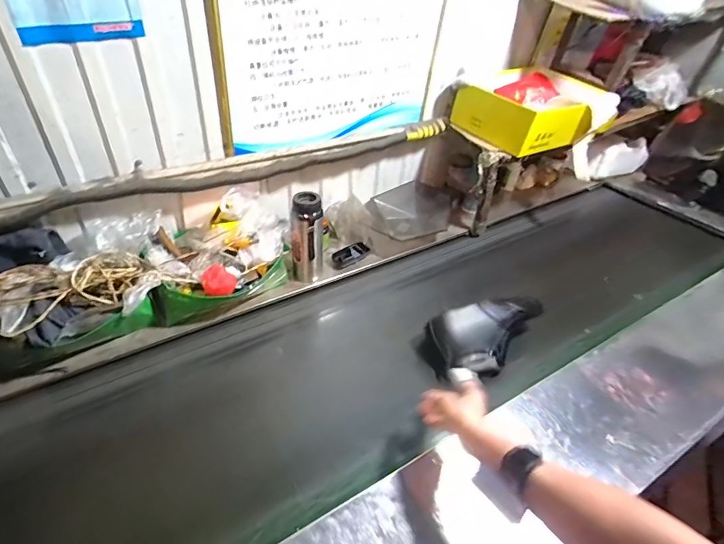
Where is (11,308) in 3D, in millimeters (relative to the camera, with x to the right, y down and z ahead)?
(-650, 68, 691)

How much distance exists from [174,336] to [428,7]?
3.193ft

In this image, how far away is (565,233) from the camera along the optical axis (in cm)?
137.5

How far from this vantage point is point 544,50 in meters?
1.22

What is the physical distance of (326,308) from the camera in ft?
3.50

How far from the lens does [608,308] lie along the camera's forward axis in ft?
3.51

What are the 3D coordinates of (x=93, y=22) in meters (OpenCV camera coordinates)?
(-0.463, -0.429, 0.658)

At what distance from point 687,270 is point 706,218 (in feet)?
0.56

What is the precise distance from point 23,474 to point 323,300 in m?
0.69

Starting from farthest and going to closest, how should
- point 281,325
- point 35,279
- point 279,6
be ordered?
point 281,325 → point 279,6 → point 35,279

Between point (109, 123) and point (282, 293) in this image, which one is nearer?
point (109, 123)

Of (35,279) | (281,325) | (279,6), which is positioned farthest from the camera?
(281,325)

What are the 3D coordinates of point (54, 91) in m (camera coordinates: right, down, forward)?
(-0.552, -0.324, 0.677)

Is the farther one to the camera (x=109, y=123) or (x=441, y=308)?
(x=441, y=308)

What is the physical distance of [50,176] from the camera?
0.75m

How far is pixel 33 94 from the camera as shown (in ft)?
2.17

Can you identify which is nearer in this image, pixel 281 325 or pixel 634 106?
pixel 281 325

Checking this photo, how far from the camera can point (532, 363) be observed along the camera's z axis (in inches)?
44.88

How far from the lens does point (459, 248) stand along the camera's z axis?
124.7 cm

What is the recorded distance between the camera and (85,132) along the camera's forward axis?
0.74m

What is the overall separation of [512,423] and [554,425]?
8.0 centimetres

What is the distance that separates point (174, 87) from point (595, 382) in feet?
3.40

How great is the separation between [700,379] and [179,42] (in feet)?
4.34
